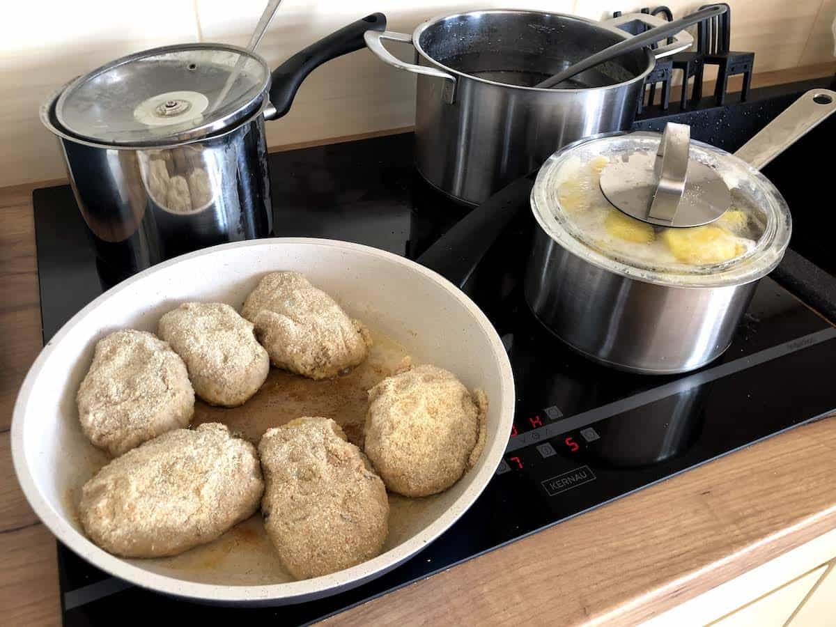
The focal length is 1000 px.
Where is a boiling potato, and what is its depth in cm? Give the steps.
Pixel: (702, 244)
Edges: (662, 239), (745, 248)
Span in the image = √((745 - 662)² + (248 - 239)²) = 83 px
Physical span ≈ 5.3 cm
Distance = focal length · physical span / span in the image = 1000 · 5.3 / 83 = 63.9 cm
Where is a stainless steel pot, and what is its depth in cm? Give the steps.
Pixel: (178, 143)
Edges: (80, 209), (379, 13)
Span in the image = √((379 - 80)² + (209 - 13)²) = 358 px
Physical span ≈ 23.8 cm
Distance = focal length · physical span / span in the image = 1000 · 23.8 / 358 = 66.5 cm
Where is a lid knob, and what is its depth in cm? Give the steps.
Pixel: (665, 184)
Edges: (602, 172), (729, 196)
Span in the image = √((729 - 602)² + (196 - 172)²) = 129 px
Physical span ≈ 8.5 cm
Distance = focal length · physical span / span in the image = 1000 · 8.5 / 129 = 65.9 cm
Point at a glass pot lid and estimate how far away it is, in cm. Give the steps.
Pixel: (655, 242)
Edges: (531, 192), (787, 242)
Span in the image = √((787 - 531)² + (242 - 192)²) = 261 px
Physical span ≈ 16.9 cm
Distance = focal length · physical span / span in the image = 1000 · 16.9 / 261 = 64.8 cm
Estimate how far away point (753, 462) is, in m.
0.62
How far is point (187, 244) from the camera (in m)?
0.68
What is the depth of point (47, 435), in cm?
56.5
